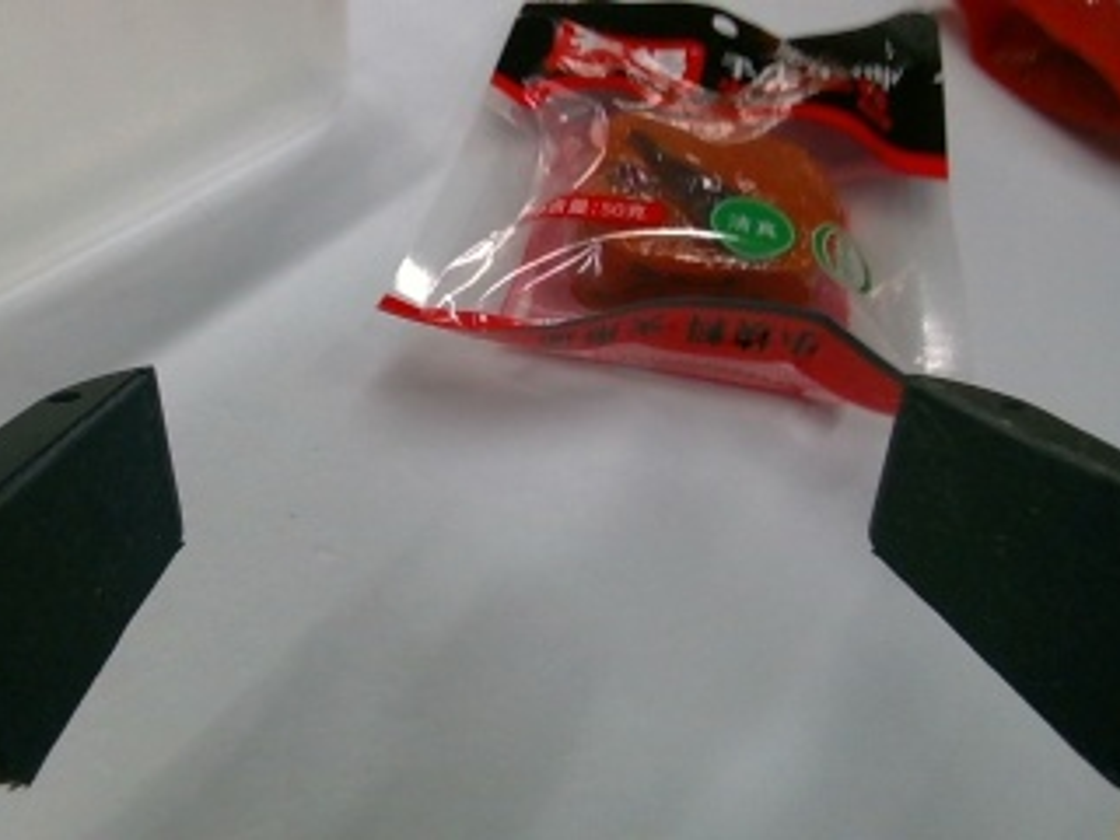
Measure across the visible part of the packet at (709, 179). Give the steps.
Physical span ~ 12.4 cm
Edge pixels: (471, 138), (950, 221)
Span in the image = sqrt((950 - 471)**2 + (221 - 138)**2) = 486 px
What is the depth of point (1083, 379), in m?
0.167
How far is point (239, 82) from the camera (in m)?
0.181
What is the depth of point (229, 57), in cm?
17.4
